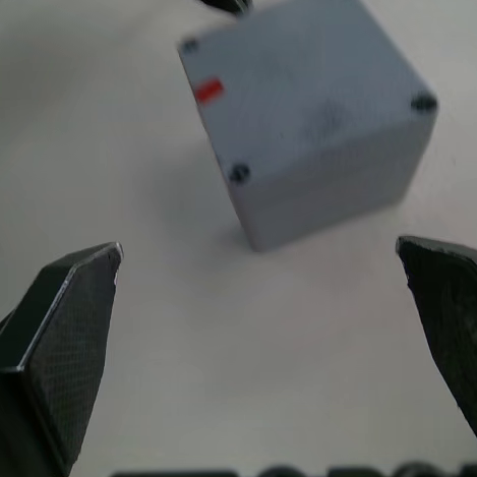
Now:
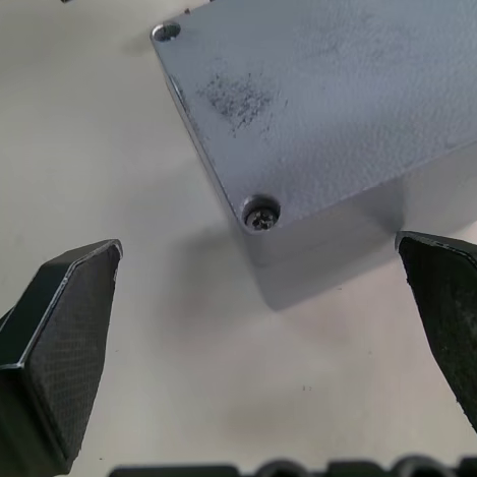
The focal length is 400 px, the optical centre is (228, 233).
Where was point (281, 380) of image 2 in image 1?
[261, 292]
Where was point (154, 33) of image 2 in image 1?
moved
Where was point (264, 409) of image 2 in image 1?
[252, 313]
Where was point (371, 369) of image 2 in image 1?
[322, 272]
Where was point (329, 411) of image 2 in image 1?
[297, 305]
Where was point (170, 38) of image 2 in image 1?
moved
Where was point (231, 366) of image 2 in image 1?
[225, 289]
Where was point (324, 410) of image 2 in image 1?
[294, 305]
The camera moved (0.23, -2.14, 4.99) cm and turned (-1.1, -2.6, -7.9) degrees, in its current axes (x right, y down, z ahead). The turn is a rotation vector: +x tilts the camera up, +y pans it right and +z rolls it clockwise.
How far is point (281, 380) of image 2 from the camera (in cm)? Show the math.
Same point in image 1: (261, 292)
Lens distortion: small
Without the rotation = (261, 292) rotated by (1.1, 2.6, 7.9) degrees = (271, 290)
Shift in y = 290 - 380 = -90 px
Pixels from centre = 290 - 233 = 57 px
Depth = (focal length * move down - pixels from centre * move ahead) / shift = (400 * (-2.14) - 57 * 4.99) / (-90) = (-856 - 284.43) / (-90) = -1140.43 / (-90) = 12.7 cm
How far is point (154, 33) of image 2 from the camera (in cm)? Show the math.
Same point in image 1: it moved, so can't triangulate
Estimated depth: about 11.0 cm
